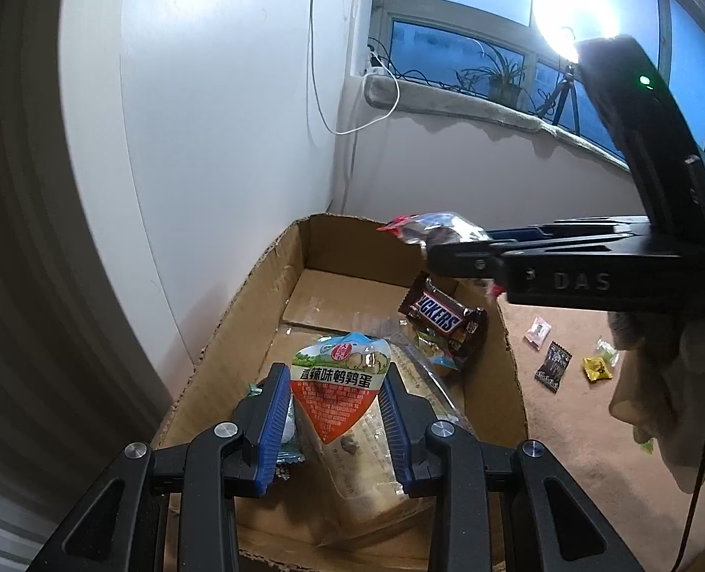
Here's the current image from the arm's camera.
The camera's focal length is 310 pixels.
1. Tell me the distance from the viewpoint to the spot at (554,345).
0.26 m.
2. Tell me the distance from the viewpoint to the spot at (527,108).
1.02 m.
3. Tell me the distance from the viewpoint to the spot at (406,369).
0.18 m.
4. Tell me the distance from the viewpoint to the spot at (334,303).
0.27 m.
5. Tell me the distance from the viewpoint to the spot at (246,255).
0.30 m.
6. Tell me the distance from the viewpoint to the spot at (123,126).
0.10 m.
